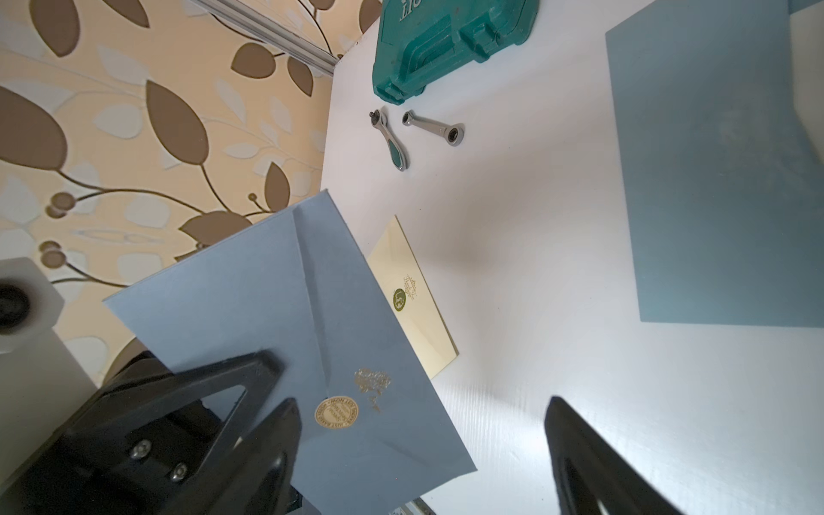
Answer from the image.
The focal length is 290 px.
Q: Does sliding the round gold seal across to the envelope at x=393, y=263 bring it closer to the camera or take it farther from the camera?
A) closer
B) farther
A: B
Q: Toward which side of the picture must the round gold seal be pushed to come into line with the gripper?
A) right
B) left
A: A
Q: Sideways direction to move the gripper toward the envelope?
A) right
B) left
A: B
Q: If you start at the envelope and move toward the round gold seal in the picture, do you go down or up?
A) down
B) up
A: A
